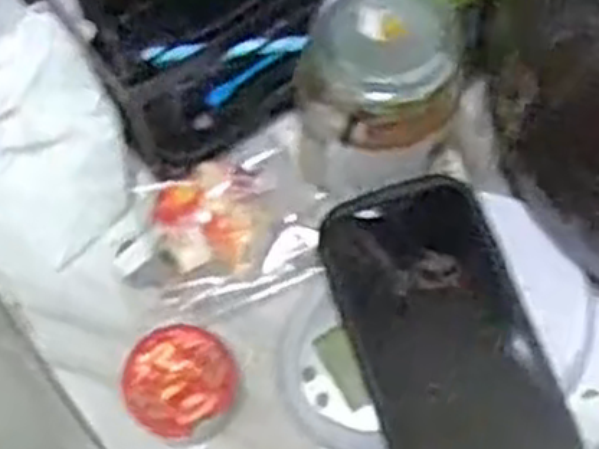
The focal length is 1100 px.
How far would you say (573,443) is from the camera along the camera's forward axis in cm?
50.0

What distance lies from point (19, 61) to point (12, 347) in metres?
0.15

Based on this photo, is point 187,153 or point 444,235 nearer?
point 444,235

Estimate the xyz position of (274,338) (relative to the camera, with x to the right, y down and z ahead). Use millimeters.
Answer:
(-12, 57, 552)

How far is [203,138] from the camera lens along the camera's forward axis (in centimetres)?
59.6

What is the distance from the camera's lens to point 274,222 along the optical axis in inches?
22.01

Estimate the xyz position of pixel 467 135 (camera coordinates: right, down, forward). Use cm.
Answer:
(8.6, -4.6, 56.4)

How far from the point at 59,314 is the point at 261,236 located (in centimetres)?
11.1

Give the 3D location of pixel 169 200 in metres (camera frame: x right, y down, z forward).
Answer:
(-0.066, -0.012, 0.561)

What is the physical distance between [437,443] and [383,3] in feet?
0.65

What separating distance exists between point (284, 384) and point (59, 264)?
0.430 ft

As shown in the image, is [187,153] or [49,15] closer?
[49,15]

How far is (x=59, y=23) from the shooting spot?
0.53m

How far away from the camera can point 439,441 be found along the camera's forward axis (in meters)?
0.50

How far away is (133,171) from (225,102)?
0.205 ft

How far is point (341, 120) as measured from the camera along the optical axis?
502mm

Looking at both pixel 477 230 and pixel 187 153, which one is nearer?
pixel 477 230

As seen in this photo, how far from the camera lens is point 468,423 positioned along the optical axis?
1.648 feet

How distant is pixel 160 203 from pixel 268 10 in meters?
0.13

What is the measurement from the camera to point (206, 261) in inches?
21.94

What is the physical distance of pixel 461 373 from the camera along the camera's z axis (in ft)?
1.66
